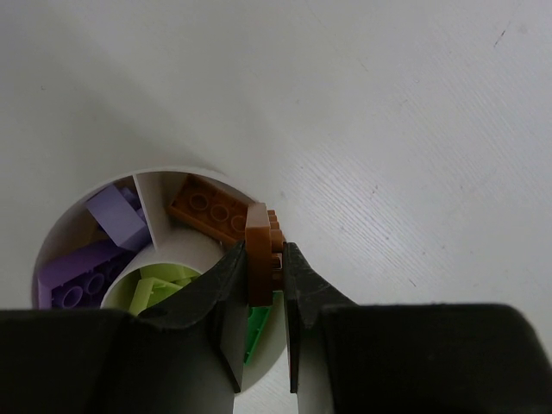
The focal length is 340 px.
Check if the surface at (348, 277) is closer to camera than the surface at (133, 23).
No.
How far is the surface at (73, 256) from the surface at (326, 85)? Roughly is fine.
22 centimetres.
how far the surface at (348, 277) from the surface at (111, 147)
Roughly is fine.
23 centimetres.
Need depth of the surface at (326, 85) from the camera. Roughly is fine.
27 centimetres.
